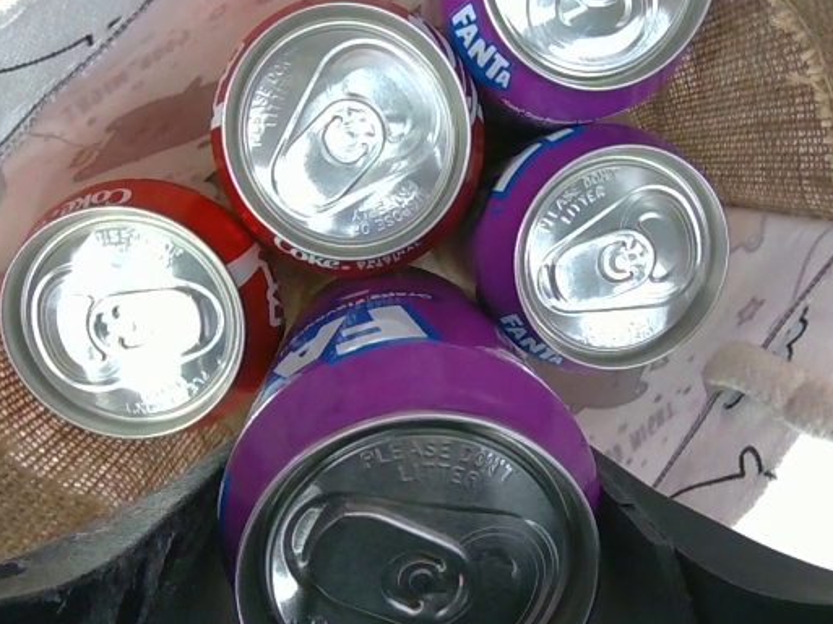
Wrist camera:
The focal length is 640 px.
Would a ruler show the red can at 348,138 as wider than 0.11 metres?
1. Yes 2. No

2

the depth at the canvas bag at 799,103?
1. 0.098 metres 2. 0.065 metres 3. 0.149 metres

3

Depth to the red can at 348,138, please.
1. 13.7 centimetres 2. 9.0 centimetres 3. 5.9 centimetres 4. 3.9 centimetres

1

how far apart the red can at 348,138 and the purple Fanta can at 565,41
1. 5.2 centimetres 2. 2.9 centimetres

1

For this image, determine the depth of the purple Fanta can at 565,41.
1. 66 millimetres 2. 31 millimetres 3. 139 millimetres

3

